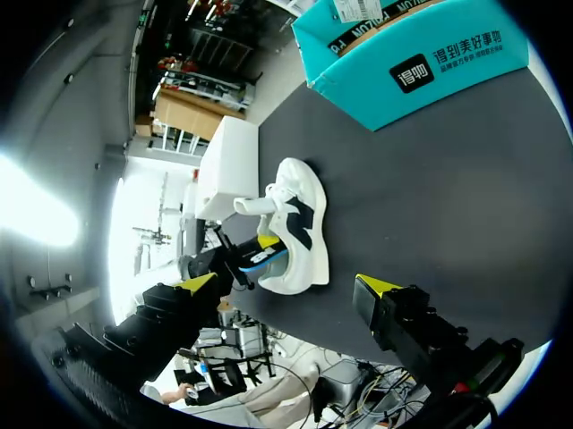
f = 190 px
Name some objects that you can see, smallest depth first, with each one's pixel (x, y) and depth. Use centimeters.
- white sneaker: [293, 208]; 34.5 cm
- white box: [229, 164]; 56.4 cm
- brown cardboard box: [185, 96]; 251.8 cm
- brown cardboard box: [174, 112]; 265.9 cm
- brown cardboard box: [143, 123]; 329.1 cm

